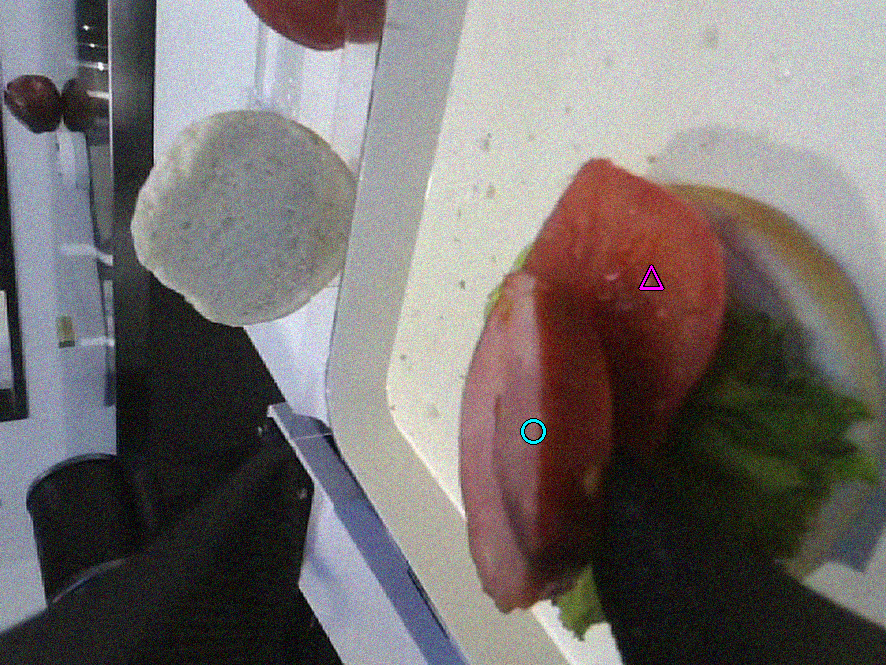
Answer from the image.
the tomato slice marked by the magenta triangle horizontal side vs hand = right
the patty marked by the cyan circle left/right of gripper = right
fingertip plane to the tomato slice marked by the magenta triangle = 2.2 centimeters
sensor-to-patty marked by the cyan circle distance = 10.9 centimeters
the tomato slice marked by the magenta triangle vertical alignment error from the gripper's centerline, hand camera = 3.4 centimeters up
